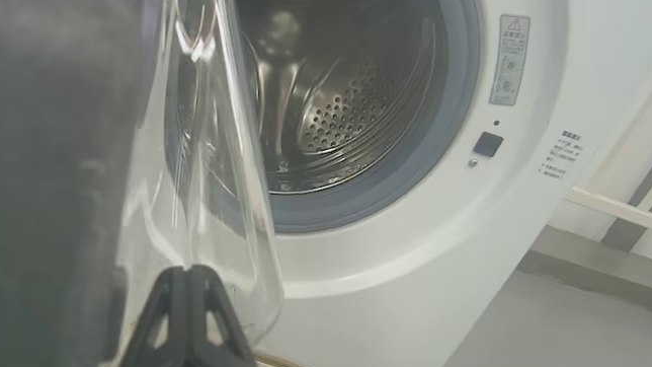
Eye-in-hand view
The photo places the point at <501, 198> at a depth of 58.1 centimeters.
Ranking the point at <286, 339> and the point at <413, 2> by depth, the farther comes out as the point at <286, 339>.
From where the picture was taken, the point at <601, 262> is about 172.8 centimeters away.
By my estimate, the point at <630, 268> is 176.2 centimeters from the camera.
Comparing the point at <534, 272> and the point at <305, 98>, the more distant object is the point at <534, 272>.
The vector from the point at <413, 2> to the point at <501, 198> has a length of 22.4 centimeters.
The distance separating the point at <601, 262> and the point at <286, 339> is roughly 140.7 centimeters.
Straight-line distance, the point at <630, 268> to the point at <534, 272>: 34.4 centimeters.
